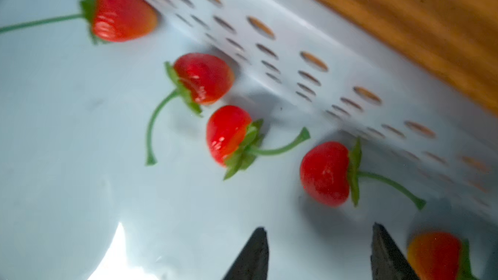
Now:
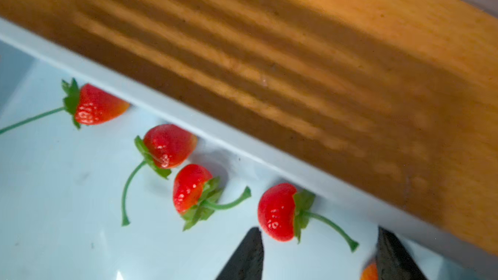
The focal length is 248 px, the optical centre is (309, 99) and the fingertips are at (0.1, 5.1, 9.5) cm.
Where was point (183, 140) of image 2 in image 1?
[220, 74]
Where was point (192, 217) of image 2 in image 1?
[234, 163]
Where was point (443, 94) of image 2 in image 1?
out of view
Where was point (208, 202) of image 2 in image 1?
[252, 148]
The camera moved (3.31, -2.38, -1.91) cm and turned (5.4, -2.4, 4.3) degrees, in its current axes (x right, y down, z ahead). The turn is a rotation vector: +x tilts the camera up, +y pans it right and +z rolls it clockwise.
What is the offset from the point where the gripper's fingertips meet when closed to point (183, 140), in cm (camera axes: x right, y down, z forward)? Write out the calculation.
In image 1: (220, 74)
Lens distortion: small
Without the rotation = (220, 74) rotated by (-5.4, 2.4, -4.3) degrees = (231, 104)
Disparity in x = 231 - 183 = 48 px
Pixels from centre = 231 - 309 = -78 px
Depth = (focal length * move right - pixels from centre * move ahead) / disparity = (248 * 3.31 - (-78) * (-1.91)) / 48 = (820.88 - 148.98) / 48 = 671.9 / 48 = 14.0 cm
Right of the camera = (x - centre x) * depth / focal length = (183 - 309) * 14.0 / 248 = -7.1 cm
Down from the camera = (y - centre y) * depth / focal length = (140 - 99) * 14.0 / 248 = 2.3 cm
Offset = (right, down, depth) - fingertips = (-7.1, 2.3, 14.0) - (0.1, 5.1, 9.5) = (-7.2, -2.8, 4.5) cm
Would closing now pinch that exact spot? no
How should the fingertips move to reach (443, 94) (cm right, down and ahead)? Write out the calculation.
In image 1: out of view, so can't triangulate
Depth by eye ≈ 16.1 cm
Right of the camera = (x - centre x) * depth / focal length = (443 - 309) * 16.1 / 248 = 8.7 cm
Down from the camera = (y - centre y) * depth / focal length = (94 - 99) * 16.1 / 248 = -0.3 cm
Offset = (right, down, depth) - fingertips = (8.7, -0.3, 16.1) - (0.1, 5.1, 9.5) = (8.6, -5.4, 6.6) cm
Would closing now pinch that exact spot? no
